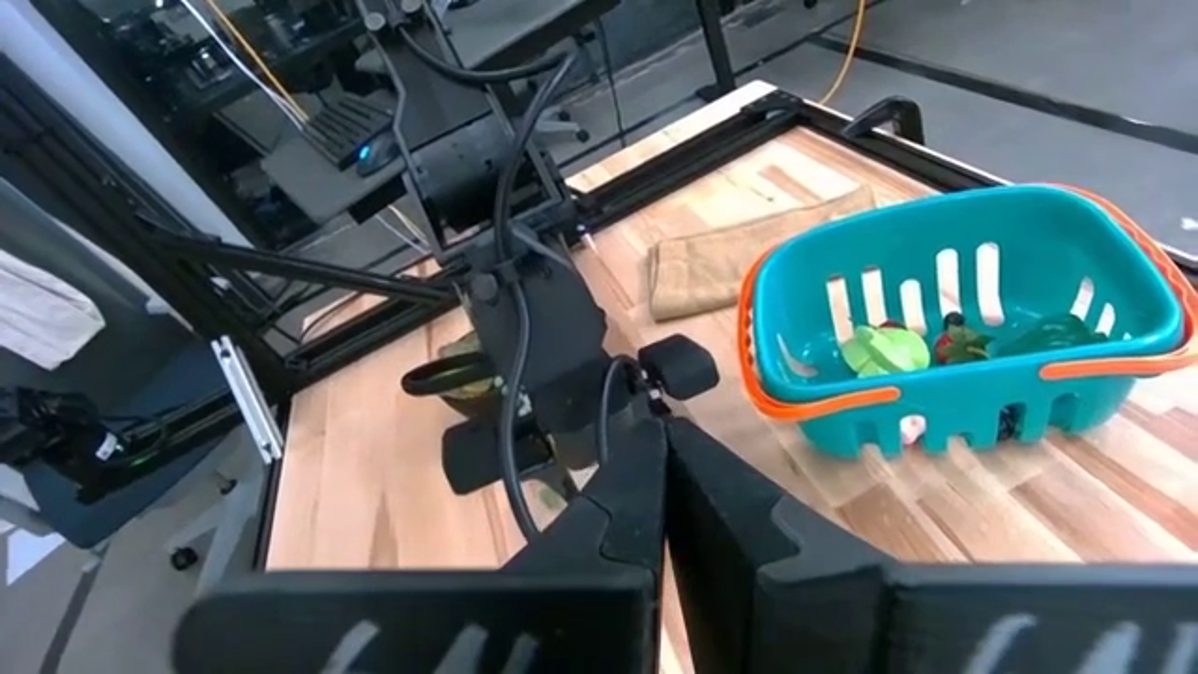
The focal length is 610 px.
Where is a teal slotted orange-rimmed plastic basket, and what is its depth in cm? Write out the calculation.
Position in the image: (1071, 246)
Opposite edges: (948, 196), (986, 446)
Span in pixels = √((986 − 948)² + (446 − 196)²) = 253 px
Real span ≈ 17.1 cm
Distance = focal length × real span / span in pixels = 610 × 17.1 / 253 = 41.2 cm
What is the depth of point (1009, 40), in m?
2.48
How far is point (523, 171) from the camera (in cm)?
33.4
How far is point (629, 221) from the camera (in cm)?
75.3
